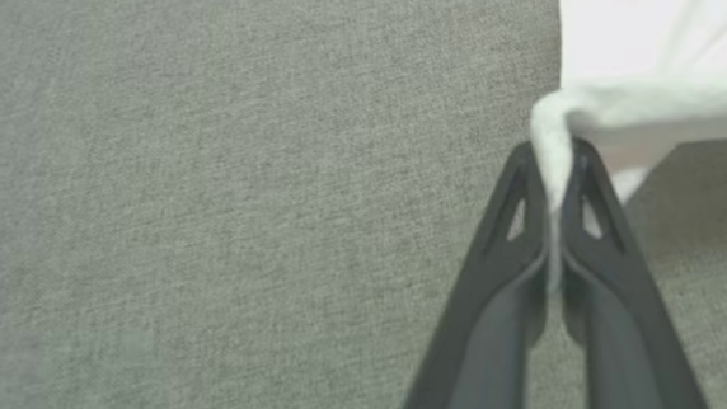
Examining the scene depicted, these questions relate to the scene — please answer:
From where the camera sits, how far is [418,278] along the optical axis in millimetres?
153

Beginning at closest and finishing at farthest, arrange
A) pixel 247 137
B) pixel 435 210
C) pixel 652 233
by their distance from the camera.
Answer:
pixel 652 233
pixel 435 210
pixel 247 137

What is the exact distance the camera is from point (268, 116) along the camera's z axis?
0.197m

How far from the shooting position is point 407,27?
0.199 metres

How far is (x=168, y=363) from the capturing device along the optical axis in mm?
166

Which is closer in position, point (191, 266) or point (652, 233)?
point (652, 233)

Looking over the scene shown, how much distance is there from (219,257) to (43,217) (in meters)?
0.062

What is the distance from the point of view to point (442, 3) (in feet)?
0.657

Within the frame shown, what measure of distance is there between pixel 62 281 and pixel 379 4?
0.120m

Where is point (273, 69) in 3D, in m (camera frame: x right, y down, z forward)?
(-0.028, -0.044, 0.208)

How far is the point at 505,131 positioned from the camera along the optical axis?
0.544ft

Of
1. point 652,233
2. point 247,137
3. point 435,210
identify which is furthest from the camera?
point 247,137

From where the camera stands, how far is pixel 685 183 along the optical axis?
0.141 m

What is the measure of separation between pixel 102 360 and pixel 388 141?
0.281 feet

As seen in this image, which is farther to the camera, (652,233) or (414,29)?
(414,29)

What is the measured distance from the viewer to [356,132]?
0.599ft

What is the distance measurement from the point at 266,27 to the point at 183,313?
0.328 feet

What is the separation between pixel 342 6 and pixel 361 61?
0.029 m

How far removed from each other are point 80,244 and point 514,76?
0.127m

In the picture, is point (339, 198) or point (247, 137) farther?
point (247, 137)

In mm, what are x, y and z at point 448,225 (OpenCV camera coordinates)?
(21, 5, 158)

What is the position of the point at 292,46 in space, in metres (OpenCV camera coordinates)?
(-0.023, -0.052, 0.211)

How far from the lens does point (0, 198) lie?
218 mm
